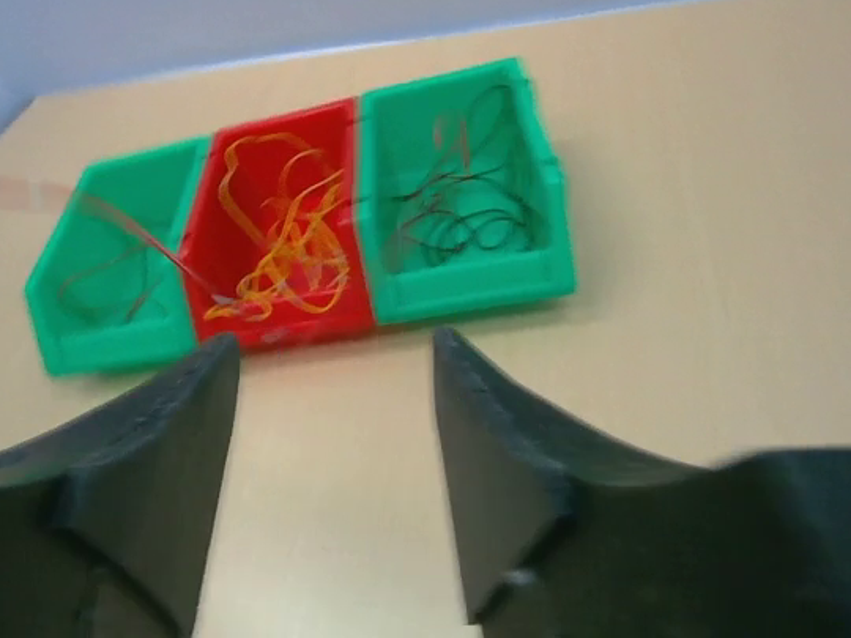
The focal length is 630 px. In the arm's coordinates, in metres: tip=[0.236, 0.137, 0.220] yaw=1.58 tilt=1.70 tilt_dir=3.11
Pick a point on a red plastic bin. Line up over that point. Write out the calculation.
Red plastic bin: pixel (221, 252)
Going straight down, the gripper lands at: (483, 620)
Offset right in the image ≈ -0.140 m
Offset up in the image ≈ 0.233 m
Image right, in the arm's axes = (cos(yaw), sin(yaw)) = (cos(1.58), sin(1.58)) = (-0.009, 1.000)
Image up, in the arm's axes = (-sin(yaw), cos(yaw)) = (-1.000, -0.009)
Move = offset right × image right + offset up × image up = -0.140 × (-0.009, 1.000) + 0.233 × (-1.000, -0.009) = (-0.232, -0.142) m
Target = tip + move = (0.236, 0.137) + (-0.232, -0.142) = (0.004, -0.005) m
Length of the move = √((-0.232)² + (-0.142)²) = 0.272 m
Lined up to begin with (within 0.02 m)? 0.272 ≥ 0.02, so no
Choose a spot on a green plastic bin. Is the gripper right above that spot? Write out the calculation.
Green plastic bin: pixel (421, 282)
Going straight down, the gripper lands at: (483, 620)
Offset right in the image ≈ -0.002 m
Offset up in the image ≈ 0.169 m
Image right, in the arm's axes = (cos(yaw), sin(yaw)) = (cos(1.58), sin(1.58)) = (-0.009, 1.000)
Image up, in the arm's axes = (-sin(yaw), cos(yaw)) = (-1.000, -0.009)
Move = offset right × image right + offset up × image up = -0.002 × (-0.009, 1.000) + 0.169 × (-1.000, -0.009) = (-0.169, -0.004) m
Target = tip + move = (0.236, 0.137) + (-0.169, -0.004) = (0.067, 0.133) m
Length of the move = √((-0.169)² + (-0.004)²) = 0.169 m
Lined up (within 0.02 m)? 0.169 ≥ 0.02, so no
